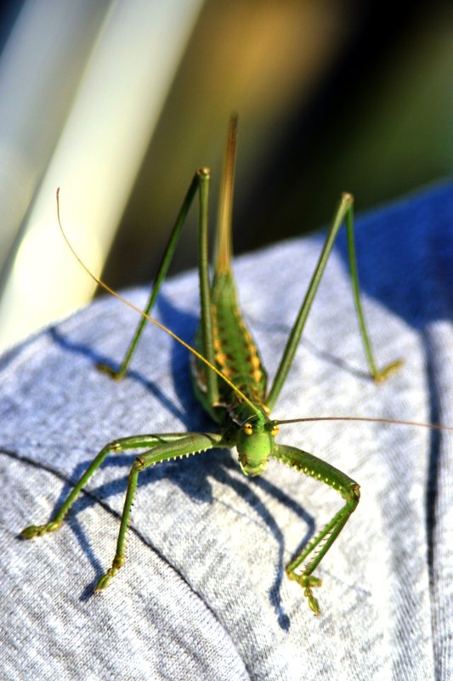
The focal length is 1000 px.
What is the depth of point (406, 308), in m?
0.231
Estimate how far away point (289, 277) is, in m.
0.236
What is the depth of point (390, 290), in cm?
23.7
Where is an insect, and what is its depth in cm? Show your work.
Location: (232, 381)
Edges: (235, 119), (314, 612)
Size in the image = sqrt((314 - 235)^2 + (612 - 119)^2) = 499 px
Physical size ≈ 9.8 cm
Depth = focal length * physical size / size in the image = 1000 * 9.8 / 499 = 19.6 cm
